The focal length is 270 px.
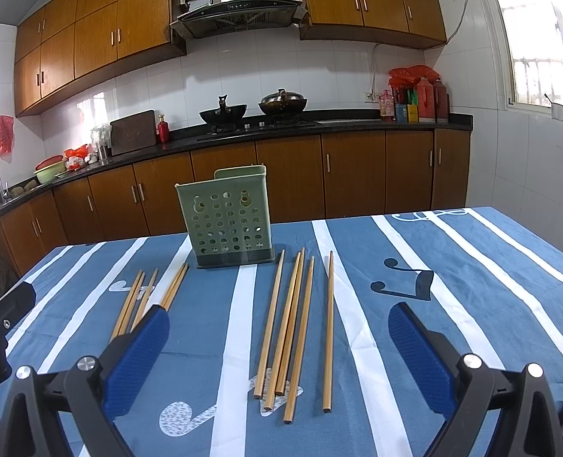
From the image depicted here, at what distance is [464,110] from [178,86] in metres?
2.16

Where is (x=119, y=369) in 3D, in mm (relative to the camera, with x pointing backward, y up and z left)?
(-63, -45, 51)

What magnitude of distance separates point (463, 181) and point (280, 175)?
135.8cm

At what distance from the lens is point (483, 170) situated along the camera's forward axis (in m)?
1.42

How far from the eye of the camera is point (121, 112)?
1.71m

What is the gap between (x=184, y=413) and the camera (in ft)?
0.59

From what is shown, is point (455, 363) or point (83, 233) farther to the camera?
point (83, 233)

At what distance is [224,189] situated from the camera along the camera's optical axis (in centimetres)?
35.6

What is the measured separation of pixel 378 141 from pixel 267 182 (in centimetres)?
71.7

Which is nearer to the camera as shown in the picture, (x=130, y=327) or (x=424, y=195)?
(x=130, y=327)

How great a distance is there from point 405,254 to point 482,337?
202 millimetres

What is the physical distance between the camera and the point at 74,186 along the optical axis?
1.35 m

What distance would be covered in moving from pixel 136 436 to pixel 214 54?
7.018ft

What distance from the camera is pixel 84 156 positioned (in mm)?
1697

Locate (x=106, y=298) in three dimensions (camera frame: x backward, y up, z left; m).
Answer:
(-0.341, -0.110, 0.277)

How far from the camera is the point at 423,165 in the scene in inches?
60.37

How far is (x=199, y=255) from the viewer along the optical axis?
1.322 feet

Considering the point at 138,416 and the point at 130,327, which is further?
the point at 130,327

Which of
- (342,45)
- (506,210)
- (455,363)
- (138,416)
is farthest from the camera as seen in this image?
(342,45)

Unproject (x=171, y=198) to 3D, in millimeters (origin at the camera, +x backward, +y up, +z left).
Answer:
(-1476, 184, 659)

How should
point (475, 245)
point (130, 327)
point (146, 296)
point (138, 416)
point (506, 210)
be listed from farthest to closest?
point (506, 210)
point (475, 245)
point (146, 296)
point (130, 327)
point (138, 416)

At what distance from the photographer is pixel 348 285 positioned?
0.34 meters

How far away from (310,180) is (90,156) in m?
1.78
